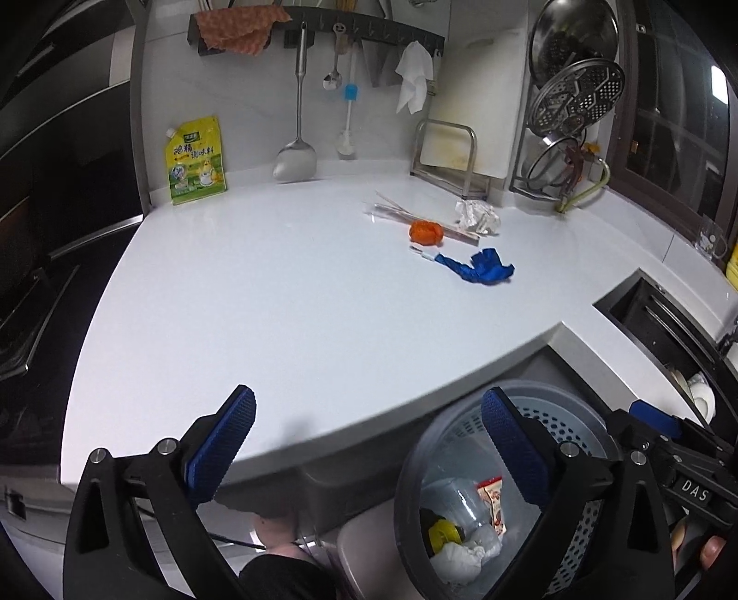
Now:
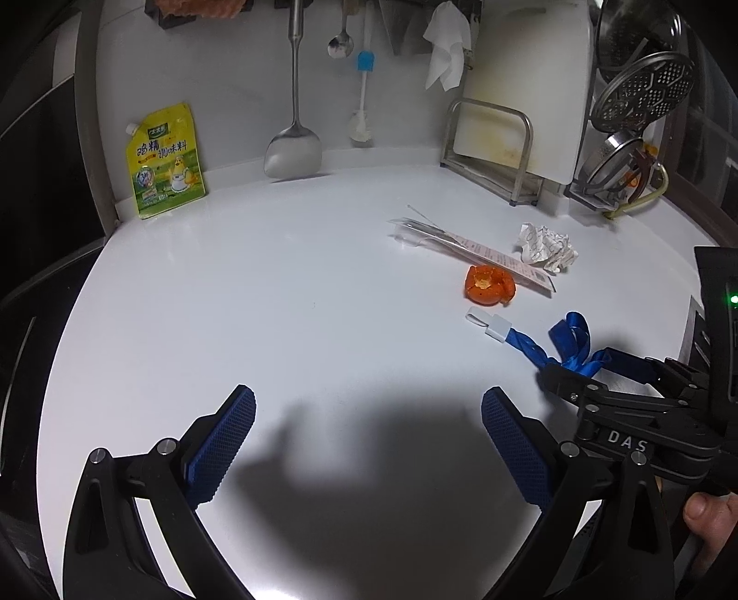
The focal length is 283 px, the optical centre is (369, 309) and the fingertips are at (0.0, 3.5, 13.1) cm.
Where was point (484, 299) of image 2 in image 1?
[422, 240]
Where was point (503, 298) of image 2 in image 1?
[436, 240]
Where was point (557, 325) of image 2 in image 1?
[476, 254]
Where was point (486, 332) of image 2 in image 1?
[422, 256]
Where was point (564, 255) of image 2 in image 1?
[488, 219]
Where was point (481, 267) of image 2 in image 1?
[420, 221]
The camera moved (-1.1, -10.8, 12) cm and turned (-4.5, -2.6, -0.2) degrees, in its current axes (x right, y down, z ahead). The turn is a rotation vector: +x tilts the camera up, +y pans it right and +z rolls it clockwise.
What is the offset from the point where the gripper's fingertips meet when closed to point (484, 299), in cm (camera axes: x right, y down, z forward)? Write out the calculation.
In image 1: (422, 240)
Lens distortion: small
Without the rotation = (422, 240) rotated by (4.5, 2.6, 0.2) degrees = (437, 215)
Parallax in y = 215 - 299 = -84 px
Pixels from centre = 215 - 309 = -94 px
Depth = (focal length * move down - pixels from centre * move ahead) / parallax = (283 * (-10.8) - (-94) * 12) / (-84) = (-3056.4 - (-1128)) / (-84) = -1928.4 / (-84) = 23.0 cm
Right of the camera ~ 9.9 cm
Down from the camera ~ -0.9 cm
From the fingertips = (right, down, depth) - fingertips = (9.9, -0.9, 23.0) - (0.0, 3.5, 13.1) = (9.9, -4.4, 9.9) cm
Between the fingers? no
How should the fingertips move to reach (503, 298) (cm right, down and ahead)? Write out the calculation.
In image 1: (436, 240)
Lens distortion: small
Without the rotation = (436, 240) rotated by (4.5, 2.6, 0.2) degrees = (452, 215)
Parallax in y = 215 - 298 = -83 px
Pixels from centre = 215 - 309 = -94 px
Depth = (focal length * move down - pixels from centre * move ahead) / parallax = (283 * (-10.8) - (-94) * 12) / (-83) = (-3056.4 - (-1128)) / (-83) = -1928.4 / (-83) = 23.2 cm
Right of the camera ~ 11.8 cm
Down from the camera ~ -1.0 cm
From the fingertips = (right, down, depth) - fingertips = (11.8, -1.0, 23.2) - (0.0, 3.5, 13.1) = (11.8, -4.5, 10.1) cm
Between the fingers? no
